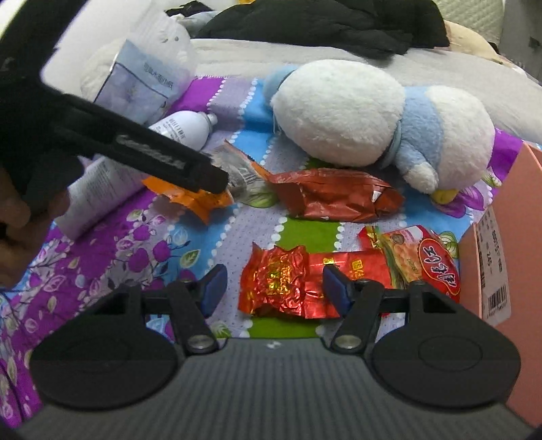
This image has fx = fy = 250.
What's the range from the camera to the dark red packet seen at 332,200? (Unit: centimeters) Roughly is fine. 22cm
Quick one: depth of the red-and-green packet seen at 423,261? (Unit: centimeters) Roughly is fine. 17cm
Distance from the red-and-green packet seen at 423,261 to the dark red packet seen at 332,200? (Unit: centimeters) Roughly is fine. 9cm
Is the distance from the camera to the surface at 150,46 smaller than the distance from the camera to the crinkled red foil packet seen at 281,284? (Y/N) N
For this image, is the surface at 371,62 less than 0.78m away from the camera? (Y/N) Y
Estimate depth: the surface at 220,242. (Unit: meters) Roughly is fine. 0.21m
